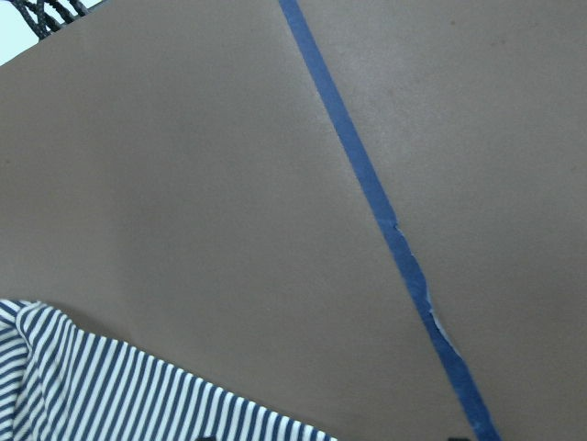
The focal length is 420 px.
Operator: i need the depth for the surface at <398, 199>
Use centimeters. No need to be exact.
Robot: approximately 22 cm
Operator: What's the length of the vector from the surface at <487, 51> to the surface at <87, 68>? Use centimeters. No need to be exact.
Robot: approximately 25 cm
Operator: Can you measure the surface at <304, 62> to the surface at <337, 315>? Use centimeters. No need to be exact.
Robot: approximately 15 cm
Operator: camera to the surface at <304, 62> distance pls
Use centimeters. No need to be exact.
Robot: approximately 25 cm
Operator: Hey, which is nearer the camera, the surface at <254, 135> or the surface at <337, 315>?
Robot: the surface at <337, 315>
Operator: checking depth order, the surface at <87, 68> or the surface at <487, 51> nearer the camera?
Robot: the surface at <487, 51>
